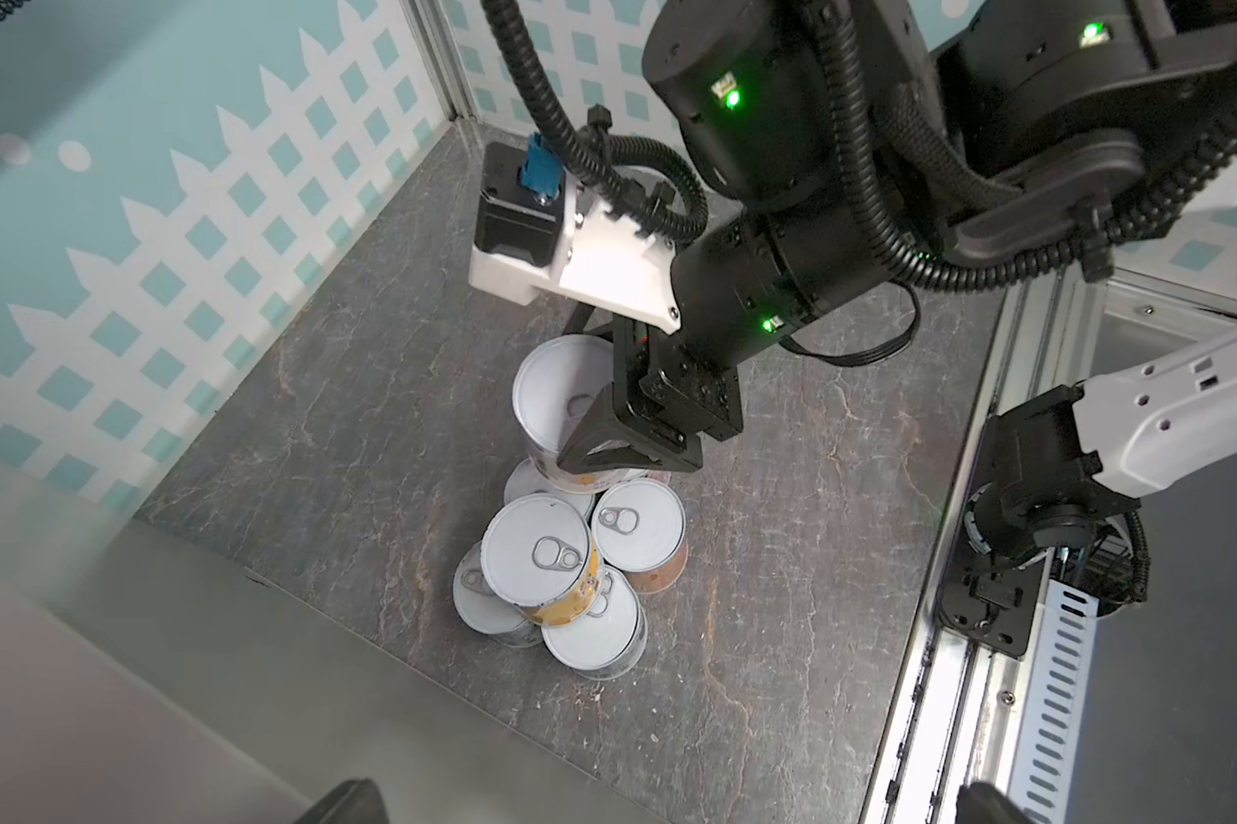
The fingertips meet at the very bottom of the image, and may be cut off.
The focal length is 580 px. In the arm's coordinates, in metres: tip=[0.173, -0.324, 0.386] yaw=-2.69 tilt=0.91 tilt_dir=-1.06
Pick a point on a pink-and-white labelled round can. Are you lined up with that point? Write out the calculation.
Pink-and-white labelled round can: at (596, 645)
Spot straight below the gripper: (692, 791)
Gap right in the image ≈ -0.067 m
Gap up in the image ≈ 0.091 m
Image right, in the arm's axes = (cos(yaw), sin(yaw)) = (cos(-2.69), sin(-2.69)) = (-0.900, -0.436)
Image up, in the arm's axes = (-sin(yaw), cos(yaw)) = (0.436, -0.900)
Move = gap right * image right + gap up * image up = -0.067 * (-0.900, -0.436) + 0.091 * (0.436, -0.900) = (0.100, -0.053) m
New position = tip + move = (0.173, -0.324) + (0.100, -0.053) = (0.273, -0.377) m
Length of the move = sqrt(0.100^2 + (-0.053)^2) = 0.113 m
Lined up (within 0.02 m)? 0.113 >= 0.02, so no
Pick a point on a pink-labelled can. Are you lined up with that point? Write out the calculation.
Pink-labelled can: at (562, 377)
Spot straight below the gripper: (692, 791)
Gap right in the image ≈ -0.068 m
Gap up in the image ≈ 0.210 m
Image right, in the arm's axes = (cos(yaw), sin(yaw)) = (cos(-2.69), sin(-2.69)) = (-0.900, -0.436)
Image up, in the arm's axes = (-sin(yaw), cos(yaw)) = (0.436, -0.900)
Move = gap right * image right + gap up * image up = -0.068 * (-0.900, -0.436) + 0.210 * (0.436, -0.900) = (0.153, -0.159) m
New position = tip + move = (0.173, -0.324) + (0.153, -0.159) = (0.326, -0.483) m
Length of the move = sqrt(0.153^2 + (-0.159)^2) = 0.221 m
Lined up (within 0.02 m)? 0.221 >= 0.02, so no
